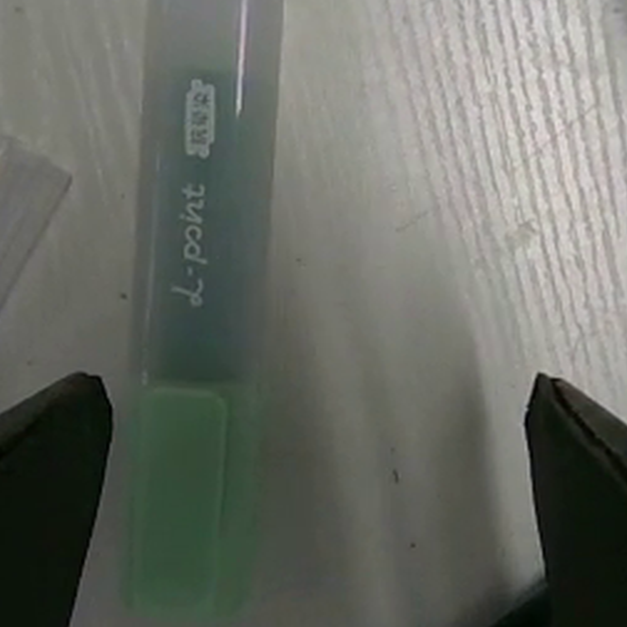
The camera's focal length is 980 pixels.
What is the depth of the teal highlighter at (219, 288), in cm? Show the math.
True size ≈ 2.3 cm
Endpoints: (139, 283), (263, 291)
Size in the image = √((263 − 139)² + (291 − 283)²) = 124 px
Distance = focal length × true size ÷ size in the image = 980 × 2.3 ÷ 124 = 18.2 cm
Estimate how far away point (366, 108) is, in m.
0.177
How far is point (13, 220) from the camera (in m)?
0.180
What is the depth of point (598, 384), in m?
0.182
